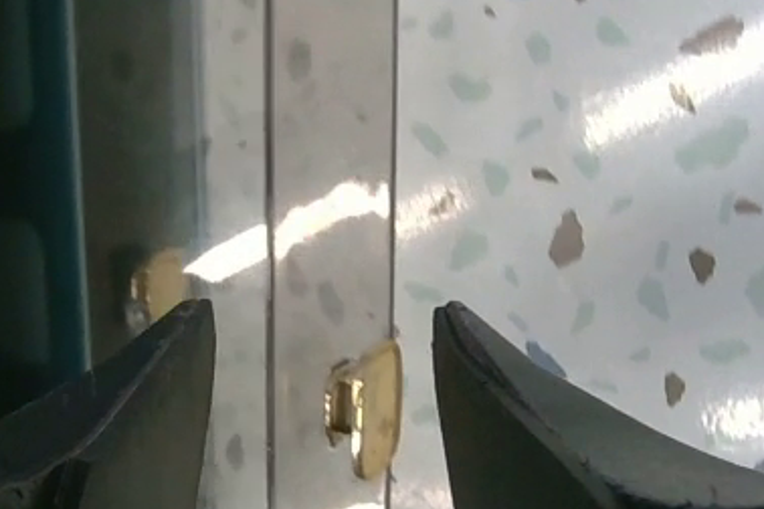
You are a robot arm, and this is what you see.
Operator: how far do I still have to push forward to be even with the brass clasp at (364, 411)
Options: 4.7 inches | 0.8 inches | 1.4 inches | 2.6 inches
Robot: 0.8 inches
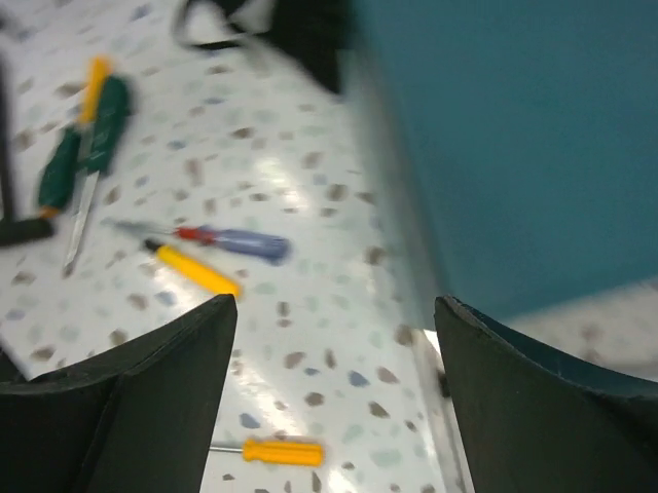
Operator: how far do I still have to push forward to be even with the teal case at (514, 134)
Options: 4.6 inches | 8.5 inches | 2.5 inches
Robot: 4.6 inches
